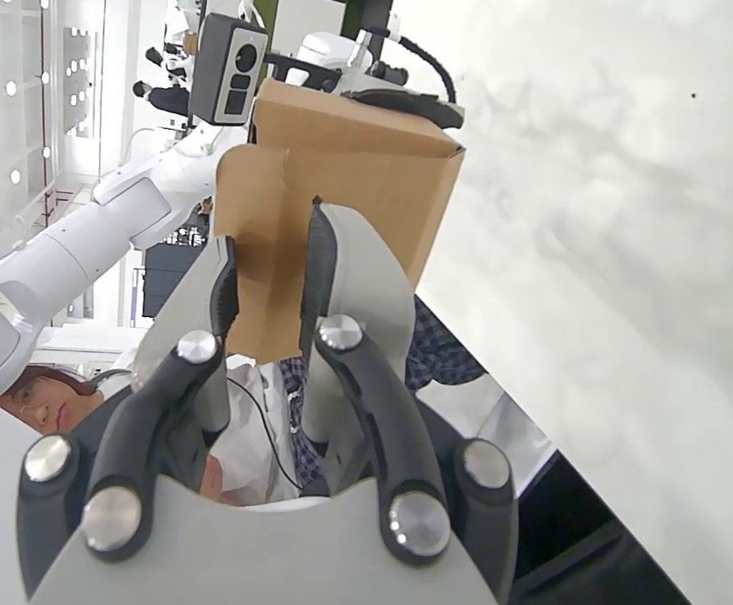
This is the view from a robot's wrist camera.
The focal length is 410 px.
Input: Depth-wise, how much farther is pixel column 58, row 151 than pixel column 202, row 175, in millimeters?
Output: 4908 mm
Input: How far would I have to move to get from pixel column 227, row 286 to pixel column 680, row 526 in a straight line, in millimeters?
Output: 320 mm
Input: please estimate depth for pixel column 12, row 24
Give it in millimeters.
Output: 4271 mm
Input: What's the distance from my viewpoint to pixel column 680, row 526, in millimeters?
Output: 284 mm
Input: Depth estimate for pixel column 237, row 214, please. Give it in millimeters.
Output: 126 mm
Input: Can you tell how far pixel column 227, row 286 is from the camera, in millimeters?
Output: 105 mm
